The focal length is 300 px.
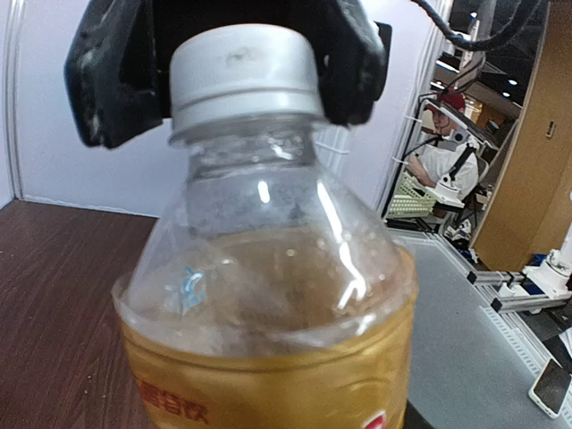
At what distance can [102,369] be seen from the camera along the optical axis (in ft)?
0.966

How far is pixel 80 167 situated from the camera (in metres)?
0.609

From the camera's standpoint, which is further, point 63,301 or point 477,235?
point 477,235

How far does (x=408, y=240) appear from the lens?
32.51 inches

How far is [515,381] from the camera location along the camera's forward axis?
0.394 metres

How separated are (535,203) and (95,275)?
272.3 centimetres

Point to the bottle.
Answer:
(269, 295)

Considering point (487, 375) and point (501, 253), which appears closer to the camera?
point (487, 375)

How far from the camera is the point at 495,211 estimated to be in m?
2.417

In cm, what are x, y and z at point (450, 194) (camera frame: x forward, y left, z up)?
(120.3, -69.6, 13.0)

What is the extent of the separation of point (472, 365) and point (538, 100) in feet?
8.611

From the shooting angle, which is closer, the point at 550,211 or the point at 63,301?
the point at 63,301

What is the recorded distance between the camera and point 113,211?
63.1 centimetres

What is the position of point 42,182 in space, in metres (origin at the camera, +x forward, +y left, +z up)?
(0.602, 0.667, 0.109)

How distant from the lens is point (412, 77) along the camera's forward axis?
0.638 metres

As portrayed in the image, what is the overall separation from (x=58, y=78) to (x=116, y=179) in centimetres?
30.0

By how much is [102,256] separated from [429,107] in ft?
2.617

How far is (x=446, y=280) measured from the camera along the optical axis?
0.674 meters
